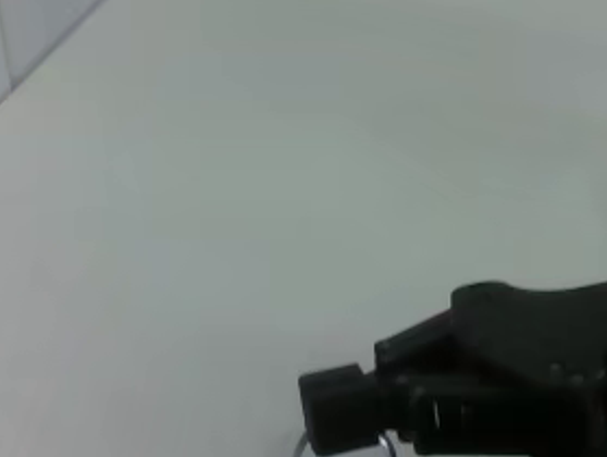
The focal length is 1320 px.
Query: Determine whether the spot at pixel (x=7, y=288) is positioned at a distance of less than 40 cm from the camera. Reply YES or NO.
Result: NO.
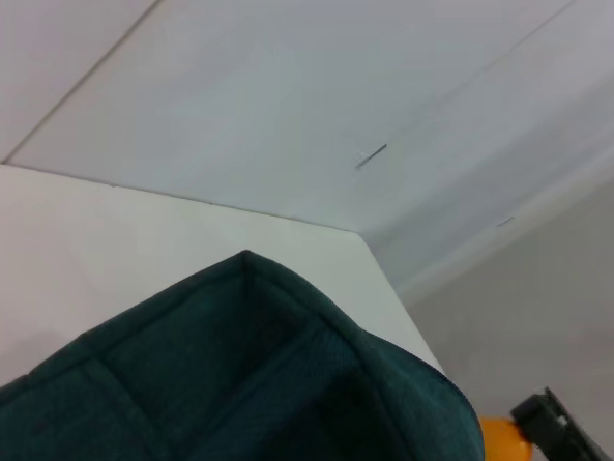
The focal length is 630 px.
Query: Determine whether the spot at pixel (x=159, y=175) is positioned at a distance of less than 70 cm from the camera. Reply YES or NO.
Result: YES.
